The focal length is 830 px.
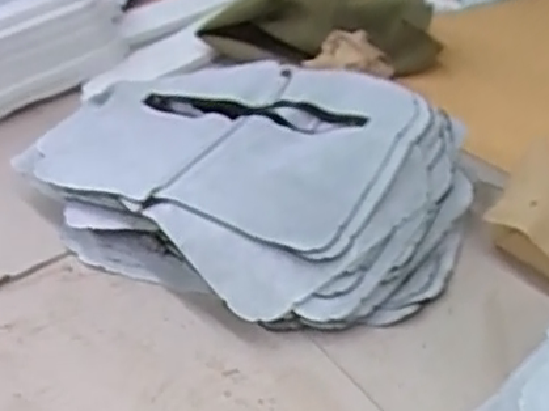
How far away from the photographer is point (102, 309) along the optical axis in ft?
1.394

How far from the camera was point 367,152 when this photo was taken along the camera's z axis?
0.423 meters

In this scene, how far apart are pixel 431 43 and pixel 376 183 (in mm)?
202

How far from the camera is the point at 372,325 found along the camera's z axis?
1.305 ft

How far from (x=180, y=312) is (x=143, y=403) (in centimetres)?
6.2

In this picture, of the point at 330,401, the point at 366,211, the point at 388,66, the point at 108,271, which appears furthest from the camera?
the point at 388,66

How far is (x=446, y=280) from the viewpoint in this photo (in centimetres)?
42.0

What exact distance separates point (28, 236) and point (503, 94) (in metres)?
0.368

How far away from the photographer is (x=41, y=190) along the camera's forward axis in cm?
48.2

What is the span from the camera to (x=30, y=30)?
601 millimetres

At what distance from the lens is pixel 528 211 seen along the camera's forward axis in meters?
0.406

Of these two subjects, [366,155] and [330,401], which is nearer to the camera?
[330,401]

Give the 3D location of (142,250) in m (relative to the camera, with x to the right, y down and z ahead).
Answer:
(-0.071, 0.024, 0.446)

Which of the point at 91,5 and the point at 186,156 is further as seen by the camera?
the point at 91,5

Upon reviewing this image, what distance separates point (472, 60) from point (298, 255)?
0.943ft

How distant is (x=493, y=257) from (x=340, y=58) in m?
0.193

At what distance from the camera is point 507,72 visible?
2.072 feet

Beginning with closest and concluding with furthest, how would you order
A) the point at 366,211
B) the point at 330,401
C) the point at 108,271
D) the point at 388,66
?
the point at 330,401, the point at 366,211, the point at 108,271, the point at 388,66

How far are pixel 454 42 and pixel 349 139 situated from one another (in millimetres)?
201

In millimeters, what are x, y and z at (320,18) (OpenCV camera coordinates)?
(32, -129, 582)

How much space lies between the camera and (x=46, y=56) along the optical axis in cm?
59.6

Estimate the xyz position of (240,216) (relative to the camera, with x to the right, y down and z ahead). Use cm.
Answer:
(-1.7, 0.6, 40.8)

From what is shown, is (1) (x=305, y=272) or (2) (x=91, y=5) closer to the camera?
(1) (x=305, y=272)
